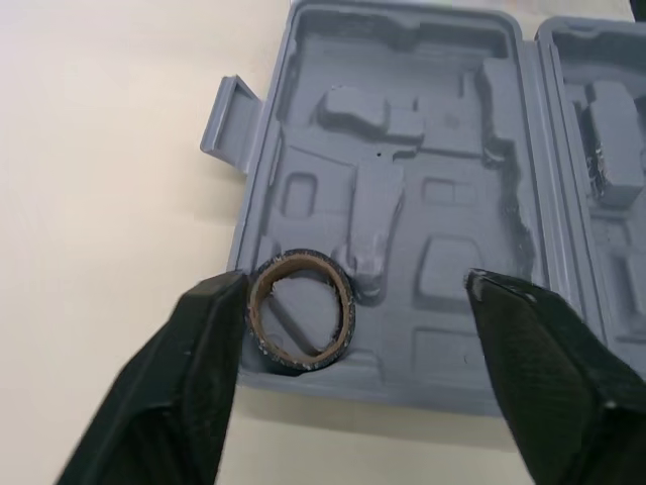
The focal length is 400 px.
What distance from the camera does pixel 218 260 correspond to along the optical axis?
0.169 m

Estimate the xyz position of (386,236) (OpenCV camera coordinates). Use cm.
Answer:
(2.3, -0.3, 15.3)

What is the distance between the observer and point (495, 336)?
8.5cm

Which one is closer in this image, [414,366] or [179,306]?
[179,306]

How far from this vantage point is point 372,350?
0.484 feet

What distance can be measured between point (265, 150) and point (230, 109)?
21 mm

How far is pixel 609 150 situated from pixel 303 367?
0.522ft

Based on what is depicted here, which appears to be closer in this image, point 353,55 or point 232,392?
point 232,392

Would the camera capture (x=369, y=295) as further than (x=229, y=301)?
Yes

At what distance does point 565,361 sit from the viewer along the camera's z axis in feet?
0.205

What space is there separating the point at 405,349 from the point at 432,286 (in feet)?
0.087

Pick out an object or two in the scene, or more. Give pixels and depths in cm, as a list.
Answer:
- black tape roll (300, 310): 14.7 cm

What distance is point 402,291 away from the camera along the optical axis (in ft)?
0.516

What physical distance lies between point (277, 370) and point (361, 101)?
0.121 metres

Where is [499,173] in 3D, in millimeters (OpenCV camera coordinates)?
(79, -33, 181)

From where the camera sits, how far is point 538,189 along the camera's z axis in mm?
159

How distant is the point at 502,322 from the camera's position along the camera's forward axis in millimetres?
82

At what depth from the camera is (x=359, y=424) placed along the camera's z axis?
14.1 centimetres
